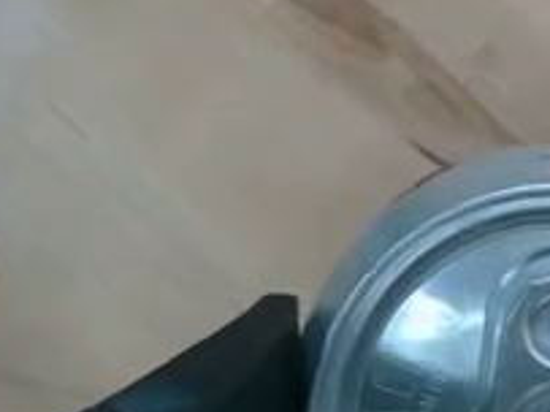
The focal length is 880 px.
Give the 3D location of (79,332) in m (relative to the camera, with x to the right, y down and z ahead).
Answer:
(-0.046, 0.032, 0.241)

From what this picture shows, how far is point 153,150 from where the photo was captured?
9.33 inches

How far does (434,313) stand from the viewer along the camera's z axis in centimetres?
9.6

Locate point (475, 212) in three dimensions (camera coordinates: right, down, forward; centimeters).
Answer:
(2.2, 0.1, 9.4)

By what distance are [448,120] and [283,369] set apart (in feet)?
0.440

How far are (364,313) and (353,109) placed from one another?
13.0 cm

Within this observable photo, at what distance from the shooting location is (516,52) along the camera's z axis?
0.210m

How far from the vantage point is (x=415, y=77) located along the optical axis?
0.714 ft

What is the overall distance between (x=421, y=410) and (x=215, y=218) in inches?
5.51

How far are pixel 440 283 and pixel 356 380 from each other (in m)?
0.014

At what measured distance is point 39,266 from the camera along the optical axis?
0.245m

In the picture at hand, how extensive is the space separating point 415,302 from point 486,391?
12 millimetres

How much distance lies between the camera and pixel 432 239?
95mm

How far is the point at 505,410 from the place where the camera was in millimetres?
94

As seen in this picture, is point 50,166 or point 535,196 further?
point 50,166

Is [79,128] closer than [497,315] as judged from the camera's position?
No

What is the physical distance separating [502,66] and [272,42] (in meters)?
0.058

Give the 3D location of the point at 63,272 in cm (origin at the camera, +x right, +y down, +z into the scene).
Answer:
(-5.1, 1.7, 24.3)

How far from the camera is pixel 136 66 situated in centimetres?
23.9

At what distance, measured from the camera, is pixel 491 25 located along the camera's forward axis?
21.2 cm
